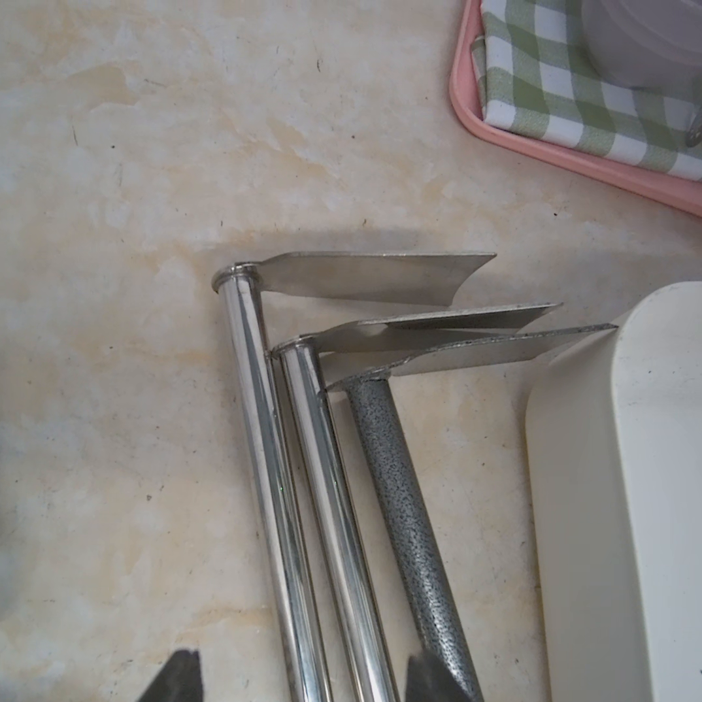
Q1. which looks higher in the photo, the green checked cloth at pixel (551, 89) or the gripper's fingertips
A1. the green checked cloth at pixel (551, 89)

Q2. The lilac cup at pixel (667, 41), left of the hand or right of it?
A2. right

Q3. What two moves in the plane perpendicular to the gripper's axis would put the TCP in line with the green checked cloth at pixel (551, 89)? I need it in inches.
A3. right 6.8 inches, then up 5.2 inches

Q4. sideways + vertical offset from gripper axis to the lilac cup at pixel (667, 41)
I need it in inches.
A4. right 8.7 inches, then up 5.9 inches

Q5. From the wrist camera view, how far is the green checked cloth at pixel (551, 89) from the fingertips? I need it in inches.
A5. approximately 14.0 inches

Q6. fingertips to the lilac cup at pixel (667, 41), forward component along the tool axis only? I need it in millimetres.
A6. approximately 255 millimetres

